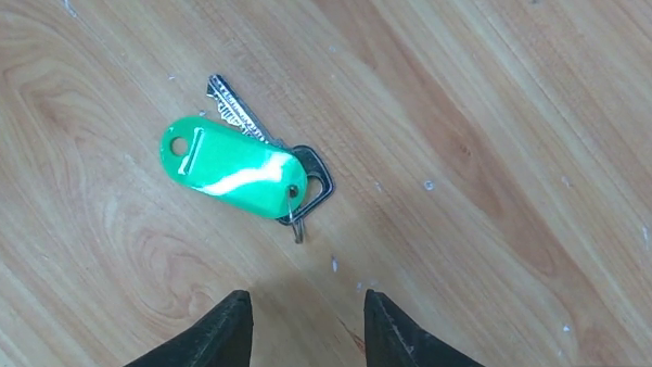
- Is the green tag at [228, 165] positioned less than 6.9 centimeters from the arm's fingertips?
- yes
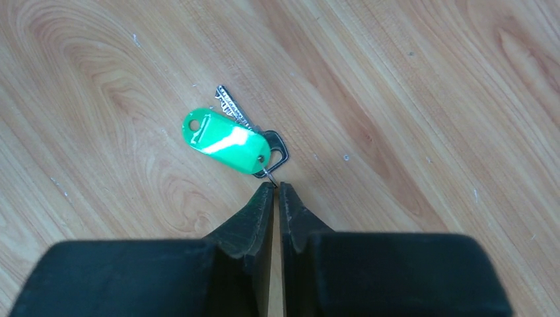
- Is the green tag at [214, 135] positioned less than 8.7 centimeters from the arm's fingertips?
- yes
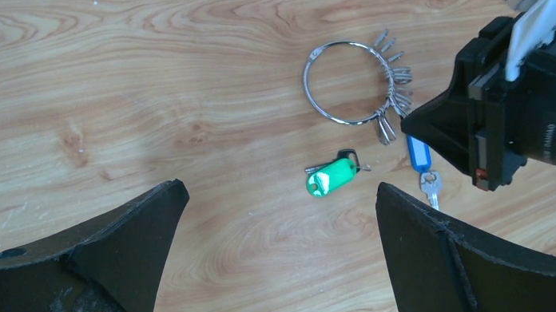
- Is the small plain metal key at [431, 183] positioned less than 18 centimeters from the arm's fingertips?
- no
